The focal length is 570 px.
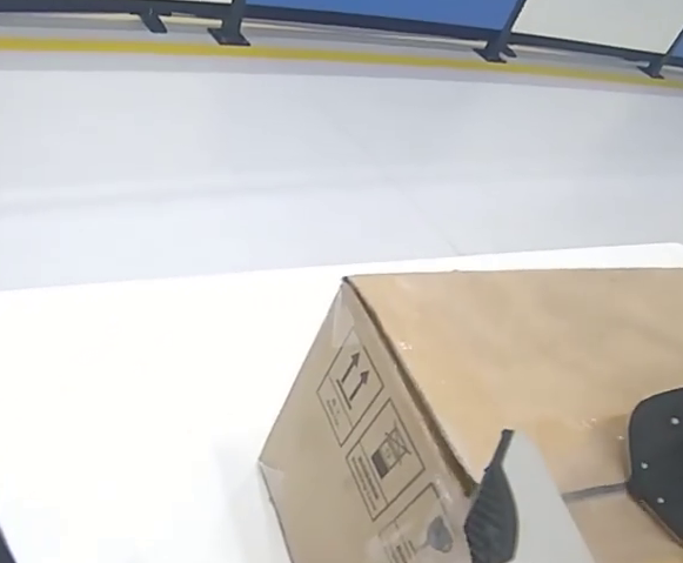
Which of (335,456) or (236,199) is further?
(236,199)

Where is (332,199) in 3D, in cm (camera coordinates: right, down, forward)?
(-3.3, -24.9, 187.0)

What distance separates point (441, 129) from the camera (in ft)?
8.17

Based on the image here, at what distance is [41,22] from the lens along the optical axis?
2113 millimetres

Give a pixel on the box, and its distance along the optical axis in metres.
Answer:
[634,515], 0.209 metres

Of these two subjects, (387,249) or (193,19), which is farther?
(193,19)

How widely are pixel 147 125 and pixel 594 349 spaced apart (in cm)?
180.3

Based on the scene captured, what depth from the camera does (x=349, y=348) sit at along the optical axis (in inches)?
9.87

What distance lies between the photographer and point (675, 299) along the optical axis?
33.9 cm

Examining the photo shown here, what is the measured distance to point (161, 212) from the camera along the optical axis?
1.54 m

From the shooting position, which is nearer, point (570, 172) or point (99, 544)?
point (99, 544)

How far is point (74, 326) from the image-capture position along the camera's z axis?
382 millimetres

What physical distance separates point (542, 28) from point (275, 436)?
3.56 metres

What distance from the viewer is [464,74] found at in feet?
9.94

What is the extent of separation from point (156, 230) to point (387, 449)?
53.93 inches

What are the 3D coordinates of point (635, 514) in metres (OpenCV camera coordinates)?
(0.106, 0.083, 0.210)

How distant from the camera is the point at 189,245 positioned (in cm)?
148.2

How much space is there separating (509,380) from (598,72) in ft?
13.09
